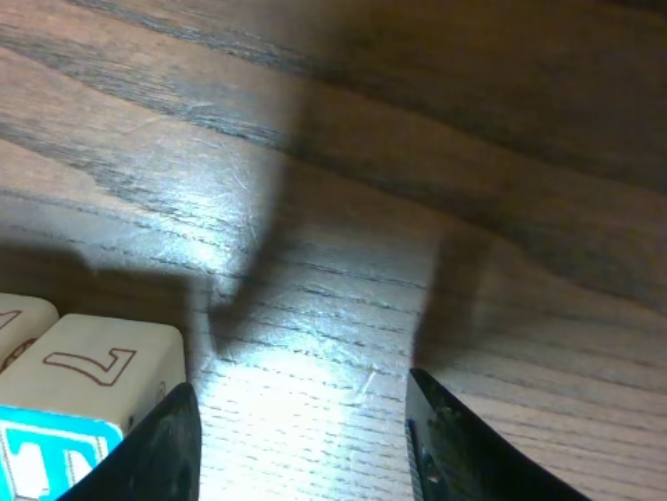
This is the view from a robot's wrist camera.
**Question:** Checking: how far is the surface at (x=421, y=290) from my camera right now?
a: 9.4 cm
b: 17.3 cm
**Answer:** a: 9.4 cm

**Question:** From this vantage point, how far off is the surface at (x=581, y=277)?
a: 4.7 cm
b: 9.2 cm
**Answer:** b: 9.2 cm

**Question:** Less than 18 cm between the lens and the surface at (x=564, y=183)?
a: Yes
b: No
**Answer:** a: Yes

**Question:** Estimate the distance between the camera and the surface at (x=273, y=375).
a: 21.5 cm
b: 10.5 cm
**Answer:** b: 10.5 cm

**Question:** Camera-to-surface at (x=317, y=420) range?
a: 19.9 cm
b: 11.0 cm
c: 6.1 cm
**Answer:** b: 11.0 cm

**Question:** Can you tell how far the surface at (x=528, y=356) is from the camera?
a: 9.9 cm
b: 43.5 cm
c: 20.8 cm
d: 91.2 cm
**Answer:** a: 9.9 cm

**Question:** Depth reading at the surface at (x=619, y=306)?
a: 9.4 cm
b: 14.2 cm
**Answer:** a: 9.4 cm

